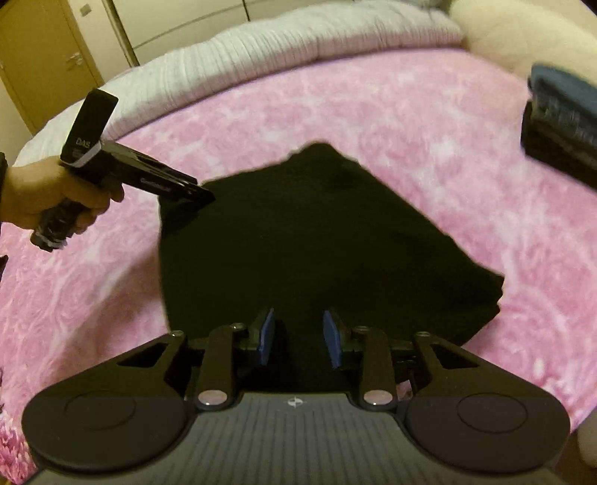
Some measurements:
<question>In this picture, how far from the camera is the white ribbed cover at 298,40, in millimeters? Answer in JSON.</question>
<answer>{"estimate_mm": 590}</answer>
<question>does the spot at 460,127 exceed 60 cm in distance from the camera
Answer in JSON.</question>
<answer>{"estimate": false}</answer>
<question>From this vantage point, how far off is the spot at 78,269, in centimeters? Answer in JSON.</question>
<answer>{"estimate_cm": 35.1}</answer>
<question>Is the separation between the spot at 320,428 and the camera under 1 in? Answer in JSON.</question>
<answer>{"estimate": false}</answer>
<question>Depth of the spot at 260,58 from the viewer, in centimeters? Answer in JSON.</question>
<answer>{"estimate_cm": 60.2}</answer>
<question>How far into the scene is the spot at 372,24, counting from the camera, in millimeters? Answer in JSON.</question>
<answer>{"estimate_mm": 581}</answer>
